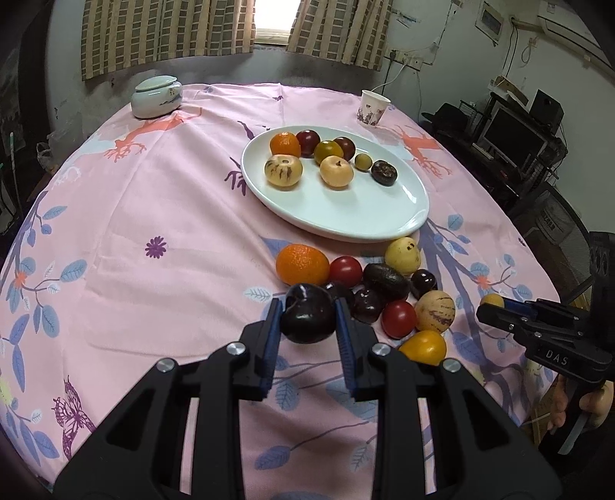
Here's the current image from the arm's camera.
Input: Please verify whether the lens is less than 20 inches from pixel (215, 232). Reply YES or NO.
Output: YES
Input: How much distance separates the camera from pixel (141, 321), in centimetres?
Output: I'd say 15.4 centimetres.
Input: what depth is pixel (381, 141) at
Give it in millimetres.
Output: 457 millimetres, roughly.
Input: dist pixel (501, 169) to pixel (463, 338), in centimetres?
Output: They're about 110.4 centimetres apart.
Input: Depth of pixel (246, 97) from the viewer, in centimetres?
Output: I'd estimate 51.5 centimetres.
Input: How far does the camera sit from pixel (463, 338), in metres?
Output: About 0.197 metres from the camera.
